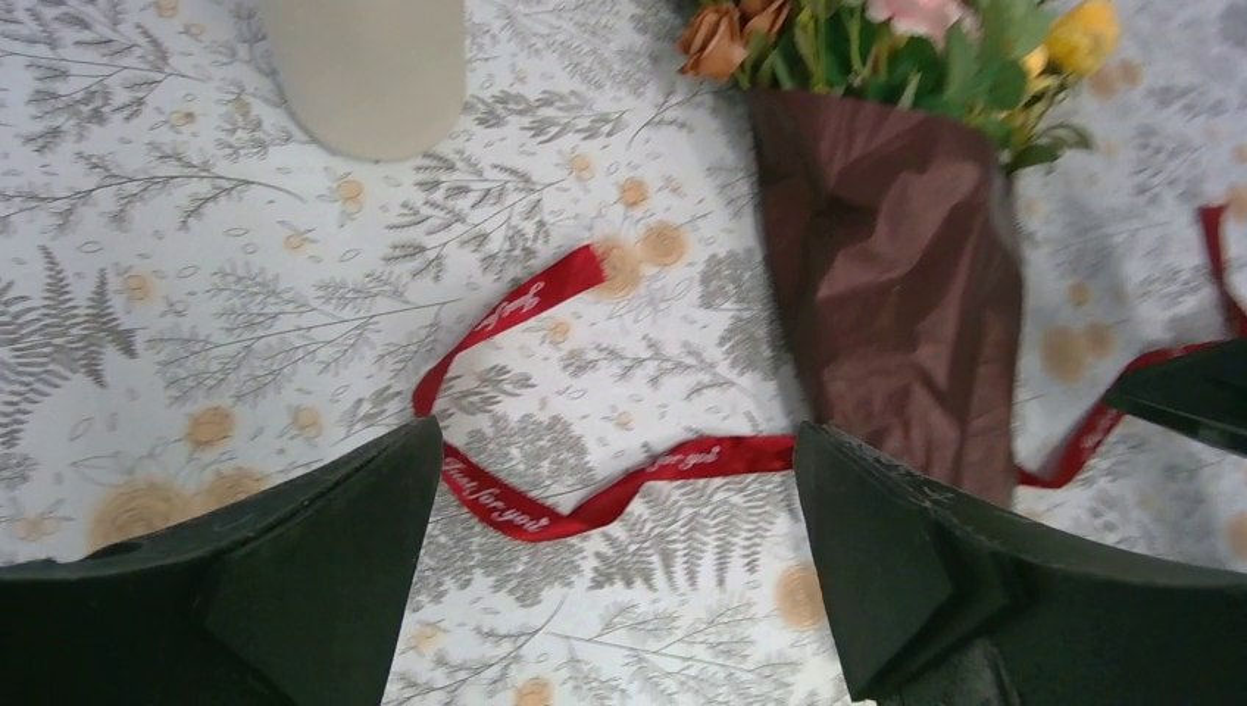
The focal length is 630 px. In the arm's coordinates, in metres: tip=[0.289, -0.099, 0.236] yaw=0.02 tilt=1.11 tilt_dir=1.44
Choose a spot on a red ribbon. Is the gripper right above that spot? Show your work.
Red ribbon: pixel (712, 456)
Where the gripper would land: (508, 474)
Offset right in the picture ≈ 0.121 m
Offset up in the picture ≈ 0.012 m
Picture right, in the arm's axes = (cos(yaw), sin(yaw)) = (cos(0.02), sin(0.02)) = (1.000, 0.020)
Picture up, in the arm's axes = (-sin(yaw), cos(yaw)) = (-0.020, 1.000)
Move = offset right × picture right + offset up × picture up = 0.121 × (1.000, 0.020) + 0.012 × (-0.020, 1.000) = (0.121, 0.014) m
Goal = tip + move = (0.289, -0.099) + (0.121, 0.014) = (0.410, -0.085) m
Length of the move = √(0.121² + 0.014²) = 0.122 m
Lined up (within 0.02 m)? 0.122 ≥ 0.02, so no
